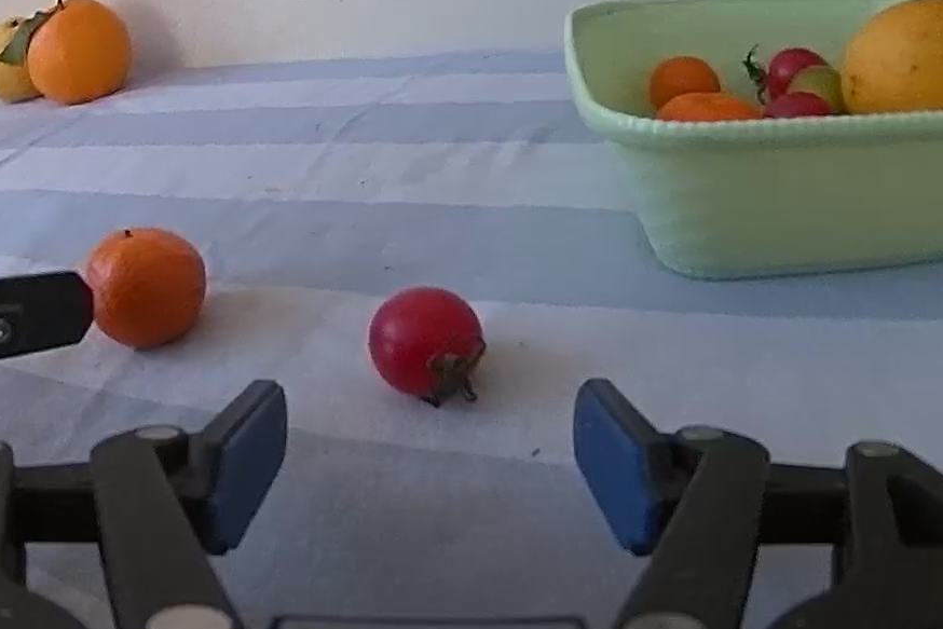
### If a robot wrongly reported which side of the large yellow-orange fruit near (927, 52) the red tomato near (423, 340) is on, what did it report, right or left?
right

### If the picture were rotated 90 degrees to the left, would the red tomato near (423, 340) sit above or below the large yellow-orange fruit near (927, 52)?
below

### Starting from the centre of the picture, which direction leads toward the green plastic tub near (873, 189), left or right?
right

